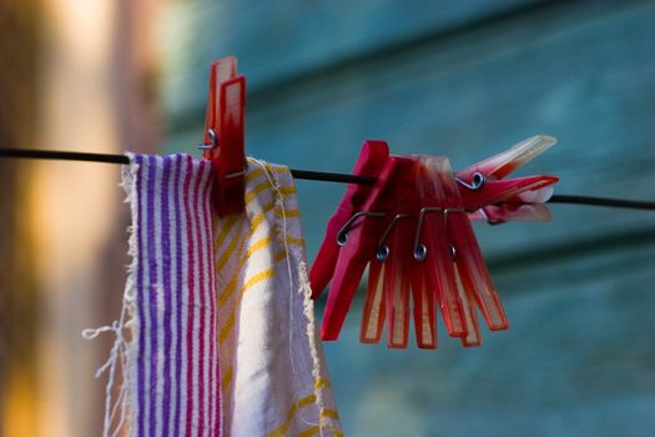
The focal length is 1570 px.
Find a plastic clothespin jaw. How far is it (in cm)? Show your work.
Location: (361, 244)
Opposite edges: (322, 337), (396, 156)
Size in pixels = sqrt((396 - 322)^2 + (337 - 156)^2) = 196 px
Actual size: about 7.7 cm
Depth = focal length * actual size / size in pixels = 1570 * 7.7 / 196 = 61.7 cm
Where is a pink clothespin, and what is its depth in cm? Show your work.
Location: (226, 135)
Opposite edges: (225, 58), (227, 214)
Size in pixels = sqrt((227 - 225)^2 + (214 - 58)^2) = 156 px
Actual size: about 5.9 cm
Depth = focal length * actual size / size in pixels = 1570 * 5.9 / 156 = 59.4 cm
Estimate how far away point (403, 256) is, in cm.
62.7
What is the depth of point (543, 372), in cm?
80.1
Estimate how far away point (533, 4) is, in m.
0.824
